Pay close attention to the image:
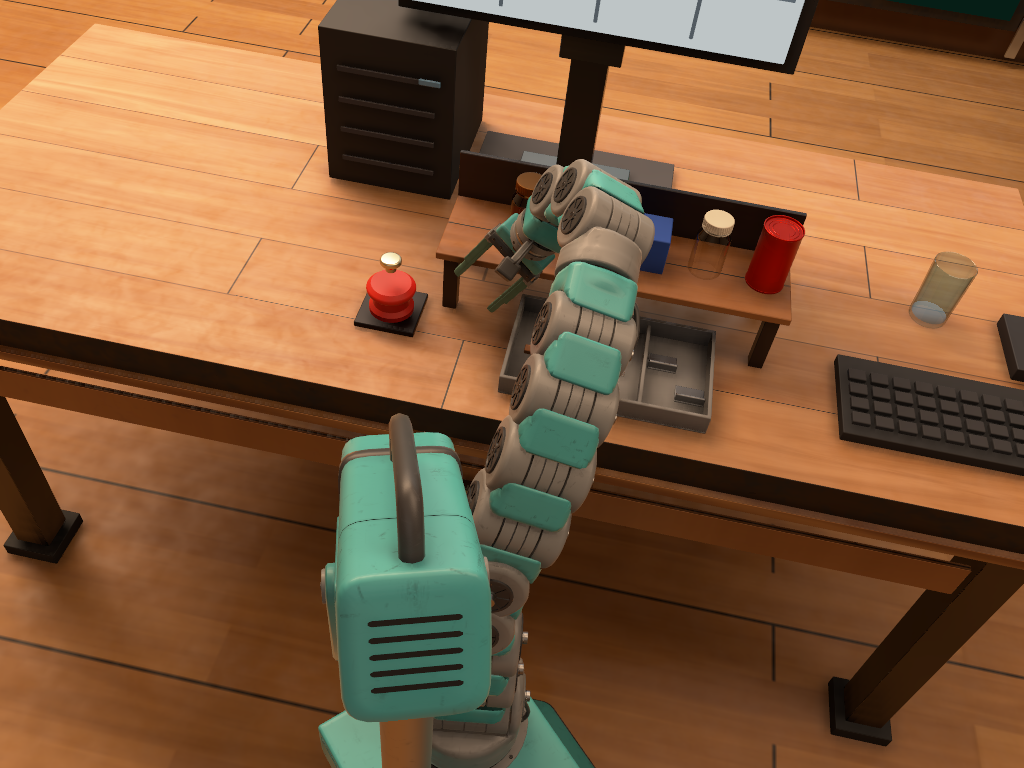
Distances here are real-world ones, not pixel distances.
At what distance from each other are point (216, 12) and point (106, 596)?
2518mm

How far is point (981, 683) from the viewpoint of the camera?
6.206 feet

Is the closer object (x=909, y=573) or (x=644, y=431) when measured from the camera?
(x=644, y=431)

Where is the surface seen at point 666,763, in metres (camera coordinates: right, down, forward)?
(0.293, 0.720, 1.725)

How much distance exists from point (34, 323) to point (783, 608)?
154.8cm

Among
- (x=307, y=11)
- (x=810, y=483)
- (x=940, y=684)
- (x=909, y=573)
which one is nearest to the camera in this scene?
(x=810, y=483)

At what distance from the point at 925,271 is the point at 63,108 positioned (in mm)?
1580

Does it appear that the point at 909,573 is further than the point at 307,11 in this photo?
No

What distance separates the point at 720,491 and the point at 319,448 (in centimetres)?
61.3

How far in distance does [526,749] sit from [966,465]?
737 millimetres

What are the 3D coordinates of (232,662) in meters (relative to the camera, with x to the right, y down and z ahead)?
(-0.549, 0.547, 1.785)

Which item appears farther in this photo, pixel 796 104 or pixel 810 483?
pixel 796 104

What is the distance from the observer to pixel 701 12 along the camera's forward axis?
132.4 centimetres

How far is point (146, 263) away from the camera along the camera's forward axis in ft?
4.657

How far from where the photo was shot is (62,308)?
133.9 cm

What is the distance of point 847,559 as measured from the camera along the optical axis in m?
1.370

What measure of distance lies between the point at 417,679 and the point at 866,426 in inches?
37.04

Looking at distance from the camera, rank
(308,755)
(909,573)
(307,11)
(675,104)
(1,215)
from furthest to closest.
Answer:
(307,11)
(675,104)
(308,755)
(1,215)
(909,573)

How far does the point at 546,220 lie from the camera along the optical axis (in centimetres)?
113.3

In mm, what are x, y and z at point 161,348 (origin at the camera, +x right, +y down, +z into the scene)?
(-502, -51, 1303)

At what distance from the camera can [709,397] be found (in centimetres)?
128.2

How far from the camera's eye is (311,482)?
6.845ft

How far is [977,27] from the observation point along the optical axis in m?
3.738
